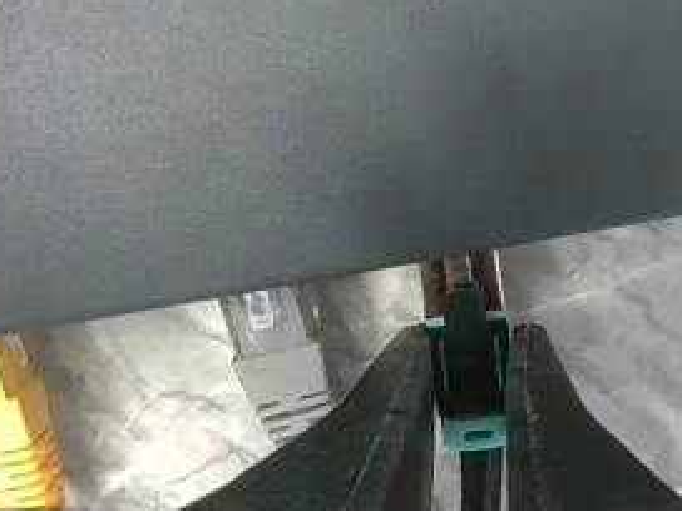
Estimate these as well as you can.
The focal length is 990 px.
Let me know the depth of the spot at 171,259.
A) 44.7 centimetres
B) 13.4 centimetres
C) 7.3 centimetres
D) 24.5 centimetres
B)
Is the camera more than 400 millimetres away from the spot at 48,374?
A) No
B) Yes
A)
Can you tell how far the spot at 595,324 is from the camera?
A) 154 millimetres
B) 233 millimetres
A)
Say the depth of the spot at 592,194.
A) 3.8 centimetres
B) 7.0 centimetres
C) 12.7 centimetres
C)
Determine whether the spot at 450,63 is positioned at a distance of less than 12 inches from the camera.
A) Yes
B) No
A)
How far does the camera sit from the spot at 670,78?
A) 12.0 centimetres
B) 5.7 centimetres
A)
